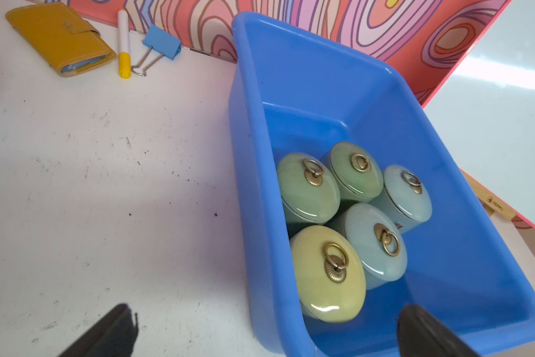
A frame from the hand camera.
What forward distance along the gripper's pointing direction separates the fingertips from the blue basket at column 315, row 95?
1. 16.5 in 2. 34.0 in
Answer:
1
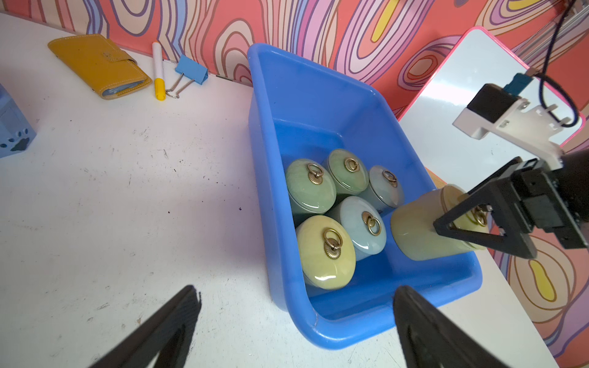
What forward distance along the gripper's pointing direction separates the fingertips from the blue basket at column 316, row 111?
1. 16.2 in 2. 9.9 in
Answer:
1
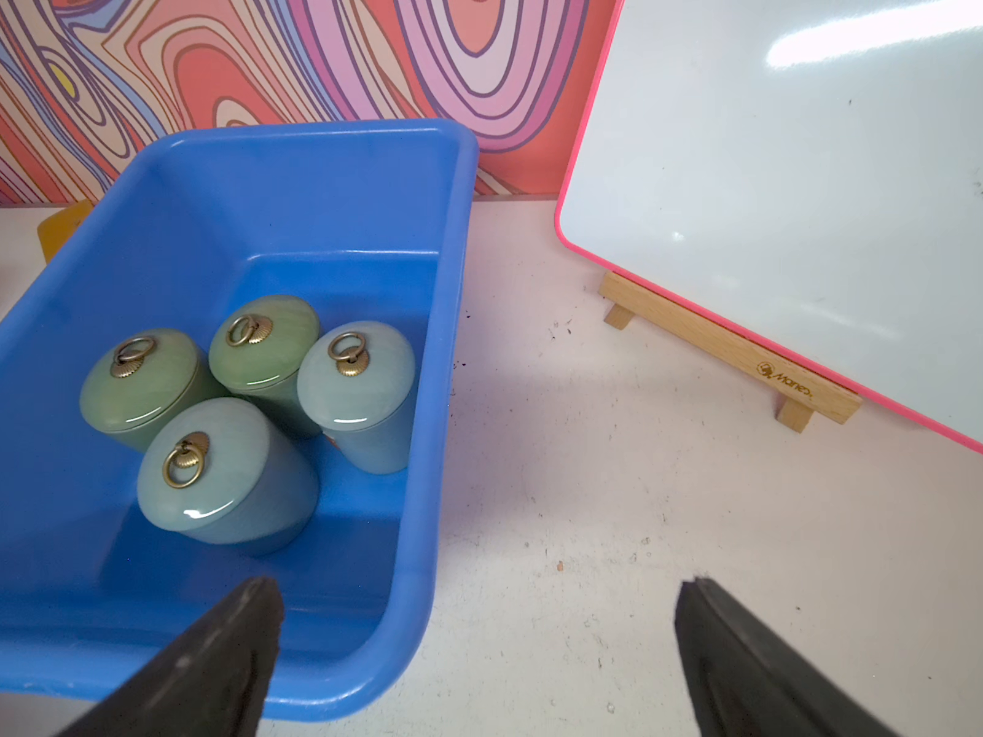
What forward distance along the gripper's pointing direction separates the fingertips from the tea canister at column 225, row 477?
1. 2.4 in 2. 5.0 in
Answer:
2
